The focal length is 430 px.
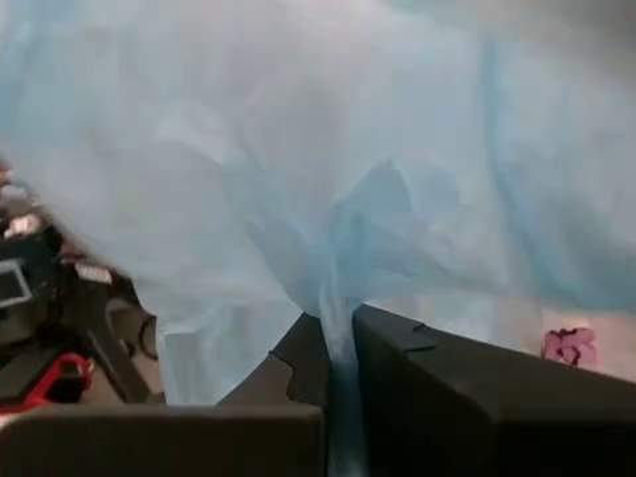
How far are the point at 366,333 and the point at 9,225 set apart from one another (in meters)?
2.668

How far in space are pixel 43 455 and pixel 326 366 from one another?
0.150 feet

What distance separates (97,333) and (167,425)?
725mm

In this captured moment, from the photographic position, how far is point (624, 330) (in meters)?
1.167

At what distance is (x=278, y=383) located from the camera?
0.064 m

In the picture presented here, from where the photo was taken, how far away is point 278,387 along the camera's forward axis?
0.208 ft

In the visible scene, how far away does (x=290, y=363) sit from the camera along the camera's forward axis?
7.1 centimetres

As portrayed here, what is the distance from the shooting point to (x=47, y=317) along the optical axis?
2.394m

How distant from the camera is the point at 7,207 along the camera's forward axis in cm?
215.7

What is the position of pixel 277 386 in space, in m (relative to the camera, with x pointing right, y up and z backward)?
(-0.006, -0.022, -0.064)

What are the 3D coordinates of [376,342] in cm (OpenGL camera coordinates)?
(1.1, -1.9, -8.1)

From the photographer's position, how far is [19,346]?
2341 millimetres

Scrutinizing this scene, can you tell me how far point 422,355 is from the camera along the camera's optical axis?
0.225ft

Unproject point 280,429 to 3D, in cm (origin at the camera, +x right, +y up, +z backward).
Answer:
(-0.3, -1.7, -3.7)

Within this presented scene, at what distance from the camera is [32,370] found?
6.531ft
